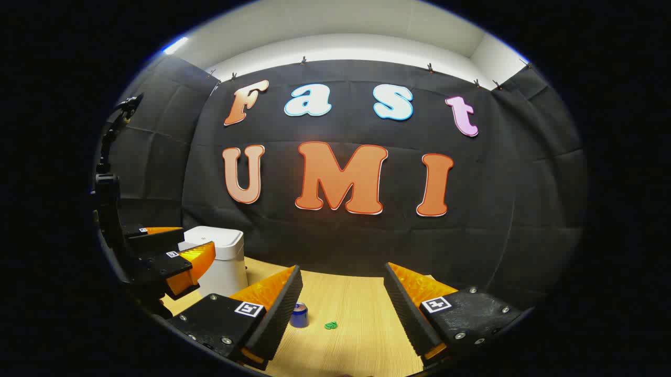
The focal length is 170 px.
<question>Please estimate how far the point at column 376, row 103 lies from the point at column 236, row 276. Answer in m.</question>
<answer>They're about 0.886 m apart.</answer>
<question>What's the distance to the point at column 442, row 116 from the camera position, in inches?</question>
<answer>The camera is 22.5 in from the point at column 442, row 116.</answer>
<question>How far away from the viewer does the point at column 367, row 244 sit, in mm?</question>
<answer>Roughly 645 mm from the viewpoint.</answer>
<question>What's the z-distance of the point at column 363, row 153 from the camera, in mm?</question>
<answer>Its depth is about 609 mm.</answer>
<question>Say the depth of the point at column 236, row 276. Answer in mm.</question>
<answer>367 mm or so.</answer>
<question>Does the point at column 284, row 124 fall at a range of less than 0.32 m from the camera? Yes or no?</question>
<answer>No.</answer>
